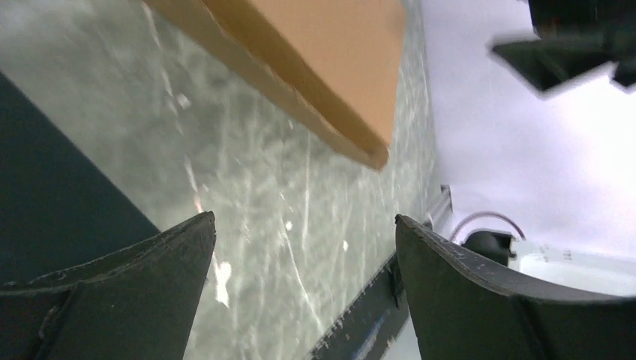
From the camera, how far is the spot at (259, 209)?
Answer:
I'd estimate 0.273 m.
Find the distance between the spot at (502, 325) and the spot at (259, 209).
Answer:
roughly 0.227 m
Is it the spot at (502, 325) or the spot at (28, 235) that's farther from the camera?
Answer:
My answer is the spot at (28, 235).
